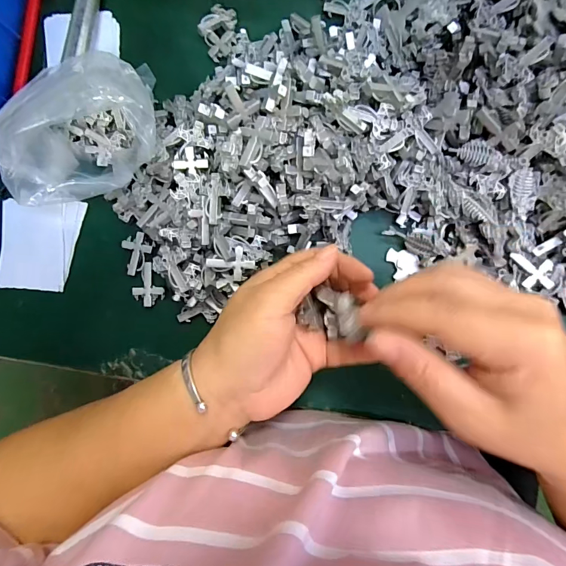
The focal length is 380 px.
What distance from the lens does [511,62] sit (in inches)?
9.70

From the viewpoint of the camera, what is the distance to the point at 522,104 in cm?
24.4

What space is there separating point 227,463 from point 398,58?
0.298m

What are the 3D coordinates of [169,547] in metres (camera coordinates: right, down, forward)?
(-0.051, 0.115, 0.180)

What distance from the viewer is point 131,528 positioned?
0.183 metres

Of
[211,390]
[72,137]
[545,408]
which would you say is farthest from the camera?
[72,137]

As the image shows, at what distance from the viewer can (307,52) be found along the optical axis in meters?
0.276

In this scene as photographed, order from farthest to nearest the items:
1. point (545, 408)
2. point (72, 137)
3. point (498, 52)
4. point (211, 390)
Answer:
point (72, 137)
point (498, 52)
point (211, 390)
point (545, 408)

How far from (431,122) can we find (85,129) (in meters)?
0.253

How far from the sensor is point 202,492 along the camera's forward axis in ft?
0.659

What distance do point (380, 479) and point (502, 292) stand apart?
0.126m

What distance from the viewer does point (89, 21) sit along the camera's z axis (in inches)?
11.14

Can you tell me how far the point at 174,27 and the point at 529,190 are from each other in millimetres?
301

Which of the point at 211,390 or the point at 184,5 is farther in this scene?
the point at 184,5

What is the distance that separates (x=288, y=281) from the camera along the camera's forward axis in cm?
22.2

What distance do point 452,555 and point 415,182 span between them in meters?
0.209

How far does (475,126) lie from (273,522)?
274mm

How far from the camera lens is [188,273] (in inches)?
10.80

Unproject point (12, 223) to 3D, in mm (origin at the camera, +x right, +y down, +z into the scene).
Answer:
(-224, -50, 304)

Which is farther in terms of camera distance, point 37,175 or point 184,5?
point 184,5

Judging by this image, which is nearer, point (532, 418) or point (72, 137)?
point (532, 418)

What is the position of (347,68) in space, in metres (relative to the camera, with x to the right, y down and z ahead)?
(0.042, -0.141, 0.240)

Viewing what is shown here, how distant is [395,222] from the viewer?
300mm
